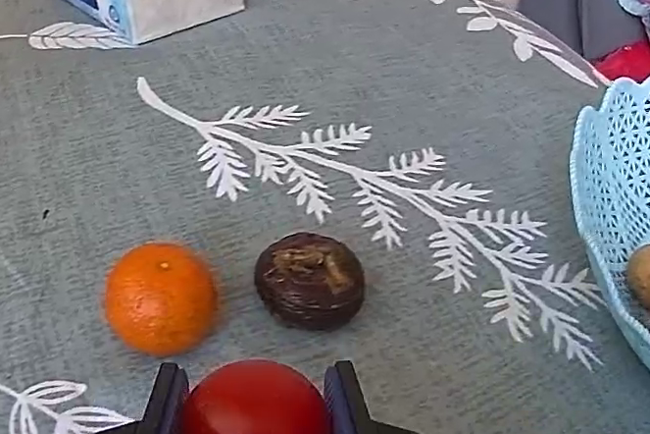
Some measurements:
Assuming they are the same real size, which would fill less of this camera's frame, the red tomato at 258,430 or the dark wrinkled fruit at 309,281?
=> the dark wrinkled fruit
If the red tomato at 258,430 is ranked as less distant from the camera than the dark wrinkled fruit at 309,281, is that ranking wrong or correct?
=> correct
